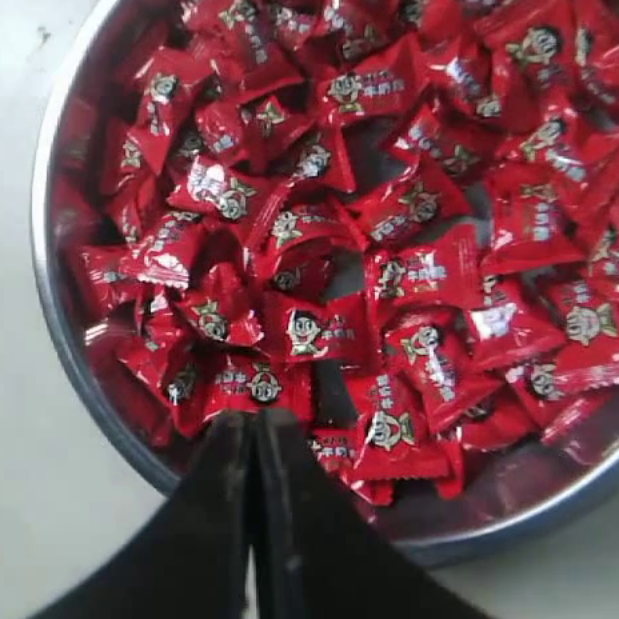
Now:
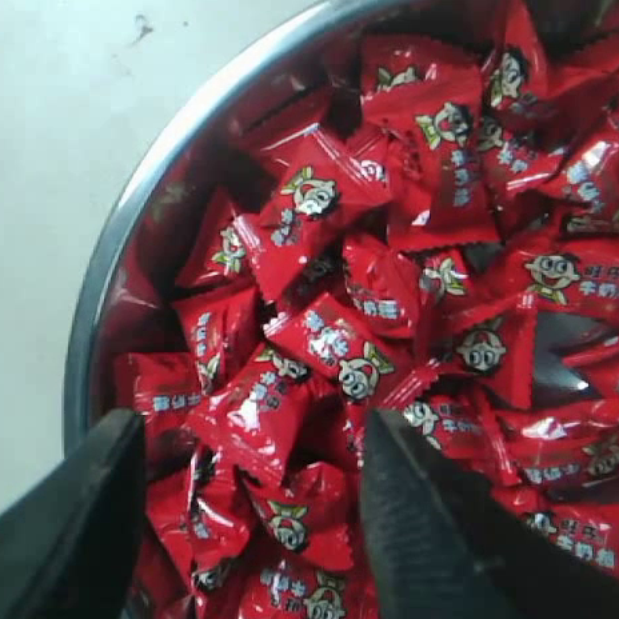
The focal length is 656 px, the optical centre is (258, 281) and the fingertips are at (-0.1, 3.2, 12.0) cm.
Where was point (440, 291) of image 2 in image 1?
[268, 125]
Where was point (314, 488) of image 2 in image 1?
[217, 285]
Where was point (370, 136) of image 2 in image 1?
[198, 41]
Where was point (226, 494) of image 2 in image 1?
[166, 320]
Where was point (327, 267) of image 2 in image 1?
[199, 144]
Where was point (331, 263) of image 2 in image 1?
[198, 138]
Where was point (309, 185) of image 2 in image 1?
[158, 82]
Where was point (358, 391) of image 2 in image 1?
[234, 213]
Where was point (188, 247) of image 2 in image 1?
[102, 165]
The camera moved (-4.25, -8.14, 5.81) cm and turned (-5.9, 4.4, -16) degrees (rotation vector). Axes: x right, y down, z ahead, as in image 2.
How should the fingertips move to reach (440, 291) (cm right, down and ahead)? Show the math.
In image 1: (268, 125)
Lens distortion: small
Corrected for the turn = (268, 125) rotated by (5.9, -4.4, 16) degrees = (271, 55)
Parallax in y = 55 − 291 = -236 px
Pixels from centre = 55 − 281 = -226 px
Depth = (focal length × move down − pixels from centre × move ahead) / parallax = (656 × (-8.14) − (-226) × 5.81) / (-236) = (-5339.84 − (-1313.06)) / (-236) = -4026.78 / (-236) = 17.1 cm
Right of the camera = (x − centre x) × depth / focal length = (440 − 258) × 17.1 / 656 = 4.7 cm
Down from the camera = (y − centre y) × depth / focal length = (291 − 281) × 17.1 / 656 = 0.3 cm
Offset = (right, down, depth) − fingertips = (4.7, 0.3, 17.1) − (-0.1, 3.2, 12.0) = (4.8, -2.9, 5.1) cm
Between the fingers? no
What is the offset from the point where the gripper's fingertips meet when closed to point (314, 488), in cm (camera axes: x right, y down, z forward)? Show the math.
In image 1: (217, 285)
Lens distortion: small
Corrected for the turn = (217, 285) rotated by (5.9, -4.4, 16) degrees = (176, 199)
Parallax in y = 199 − 488 = -289 px
Pixels from centre = 199 − 281 = -82 px
Depth = (focal length × move down − pixels from centre × move ahead) / parallax = (656 × (-8.14) − (-82) × 5.81) / (-289) = (-5339.84 − (-476.42)) / (-289) = -4863.42 / (-289) = 16.8 cm
Right of the camera = (x − centre x) × depth / focal length = (314 − 258) × 16.8 / 656 = 1.4 cm
Down from the camera = (y − centre y) × depth / focal length = (488 − 281) × 16.8 / 656 = 5.3 cm
Offset = (right, down, depth) − fingertips = (1.4, 5.3, 16.8) − (-0.1, 3.2, 12.0) = (1.5, 2.1, 4.8) cm
Between the fingers? no
